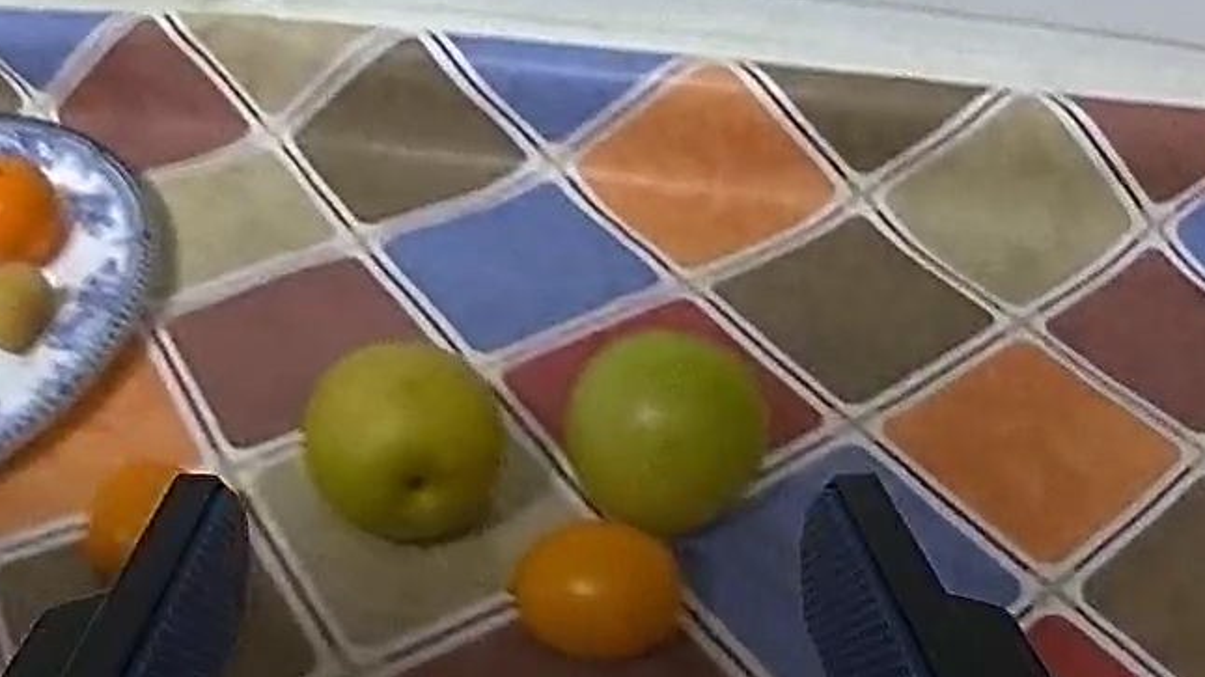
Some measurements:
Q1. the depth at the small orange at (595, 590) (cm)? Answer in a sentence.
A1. In this image, the depth of the small orange at (595, 590) is roughly 23.9 cm.

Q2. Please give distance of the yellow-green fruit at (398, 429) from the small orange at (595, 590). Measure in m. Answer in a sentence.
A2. The Euclidean distance from the yellow-green fruit at (398, 429) to the small orange at (595, 590) measures 0.058 m.

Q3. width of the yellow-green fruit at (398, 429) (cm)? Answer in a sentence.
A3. For the yellow-green fruit at (398, 429), the width is 4.8 cm.

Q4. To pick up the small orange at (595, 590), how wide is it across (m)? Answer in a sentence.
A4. The small orange at (595, 590) is approximately 0.038 m in width.

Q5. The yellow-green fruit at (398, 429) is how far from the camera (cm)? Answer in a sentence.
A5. The depth of the yellow-green fruit at (398, 429) is 25.9 cm.

